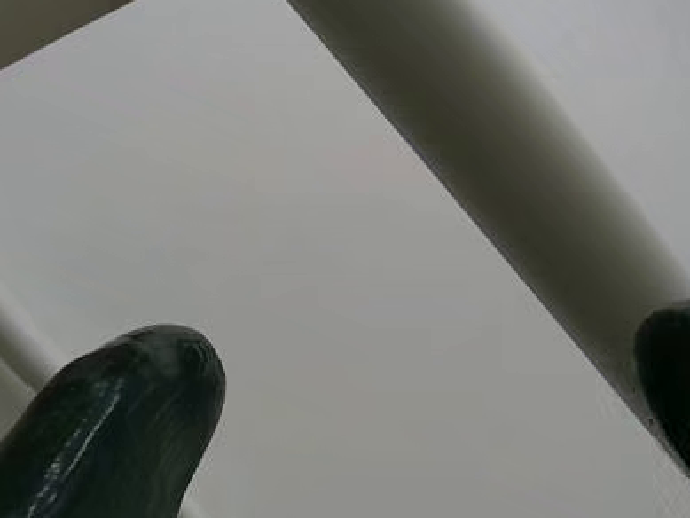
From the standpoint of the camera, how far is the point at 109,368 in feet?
0.25

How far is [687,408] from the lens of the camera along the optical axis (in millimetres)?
88

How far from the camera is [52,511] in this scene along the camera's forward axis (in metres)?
0.06

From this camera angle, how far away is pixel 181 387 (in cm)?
8.6

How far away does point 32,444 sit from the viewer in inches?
2.53

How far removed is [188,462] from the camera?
8.7 centimetres

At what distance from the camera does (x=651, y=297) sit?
0.10m
